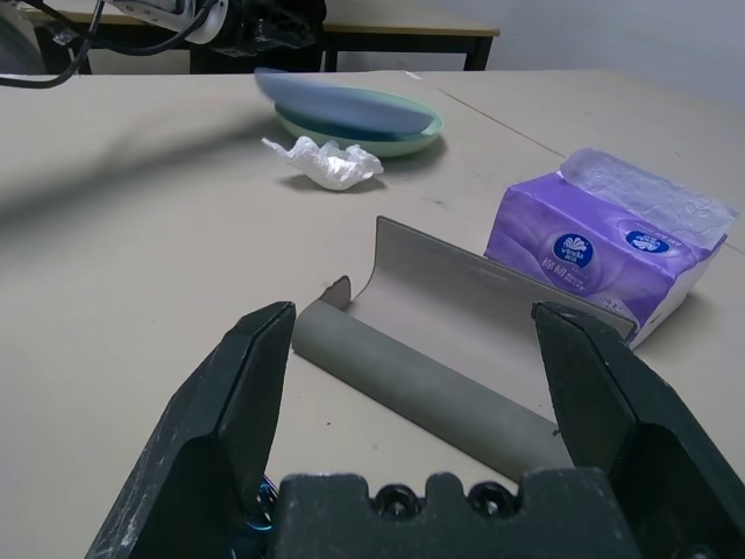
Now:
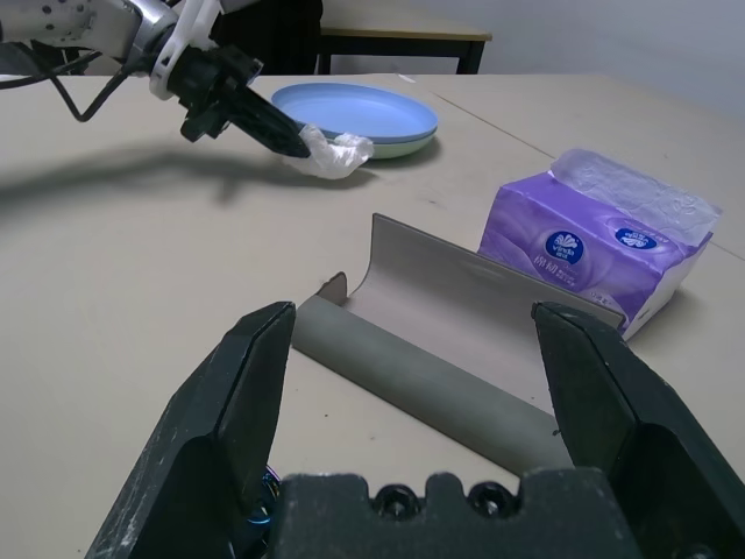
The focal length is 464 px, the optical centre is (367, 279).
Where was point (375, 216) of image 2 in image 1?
[379, 218]
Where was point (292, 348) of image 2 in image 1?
[294, 351]
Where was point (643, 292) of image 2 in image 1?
[654, 297]
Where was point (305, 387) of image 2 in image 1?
[308, 393]
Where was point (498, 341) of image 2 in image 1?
[505, 347]
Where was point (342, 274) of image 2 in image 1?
[346, 278]
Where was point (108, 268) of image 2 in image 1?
[110, 271]
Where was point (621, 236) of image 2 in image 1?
[632, 240]
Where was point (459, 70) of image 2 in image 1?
[466, 66]
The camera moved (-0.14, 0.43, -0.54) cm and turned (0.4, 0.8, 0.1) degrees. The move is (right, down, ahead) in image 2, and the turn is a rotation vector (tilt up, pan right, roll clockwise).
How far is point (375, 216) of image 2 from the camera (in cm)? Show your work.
Same point in image 1: (379, 218)
Lens distortion: small
Without the rotation = (379, 218) rotated by (-0.4, -0.8, -0.1) degrees = (372, 221)
Disparity in y = 221 - 216 = 5 px, too small to triangulate
Depth by eye ≈ 28.9 cm
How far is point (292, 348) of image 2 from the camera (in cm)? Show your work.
Same point in image 1: (294, 351)
Lens distortion: small
Without the rotation = (294, 351) rotated by (-0.4, -0.8, -0.1) degrees = (287, 355)
Disparity in y = 355 - 348 = 7 px, too small to triangulate
Depth by eye ≈ 26.2 cm
